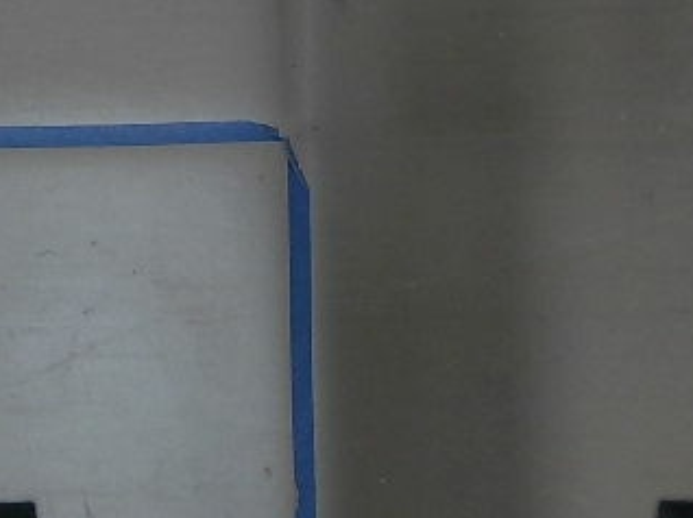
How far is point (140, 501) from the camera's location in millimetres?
495

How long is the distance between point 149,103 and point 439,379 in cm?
18.8

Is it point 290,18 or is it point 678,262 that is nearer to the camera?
point 290,18

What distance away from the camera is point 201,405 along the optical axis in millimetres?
486

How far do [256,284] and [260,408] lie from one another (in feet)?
0.198

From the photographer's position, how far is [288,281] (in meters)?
0.476

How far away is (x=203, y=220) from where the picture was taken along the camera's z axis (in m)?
0.468

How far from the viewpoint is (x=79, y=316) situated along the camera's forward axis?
0.474 metres

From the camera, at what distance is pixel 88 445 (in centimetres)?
48.7

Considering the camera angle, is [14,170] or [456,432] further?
[456,432]

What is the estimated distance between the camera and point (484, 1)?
1.487 ft

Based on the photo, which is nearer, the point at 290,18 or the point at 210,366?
the point at 290,18

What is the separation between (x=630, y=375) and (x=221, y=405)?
19.4 cm

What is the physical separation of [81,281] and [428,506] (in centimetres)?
19.7

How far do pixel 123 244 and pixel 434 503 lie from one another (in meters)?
0.194

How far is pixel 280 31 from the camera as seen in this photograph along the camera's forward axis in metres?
0.451

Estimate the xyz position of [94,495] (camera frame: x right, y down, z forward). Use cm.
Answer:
(-12.1, 11.3, 49.3)

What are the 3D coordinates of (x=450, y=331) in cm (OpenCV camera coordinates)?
(4.8, 3.4, 48.5)

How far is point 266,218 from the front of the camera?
0.469 m

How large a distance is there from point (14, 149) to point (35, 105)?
23mm

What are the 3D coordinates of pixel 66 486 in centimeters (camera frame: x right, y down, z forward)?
(-13.5, 10.9, 49.1)
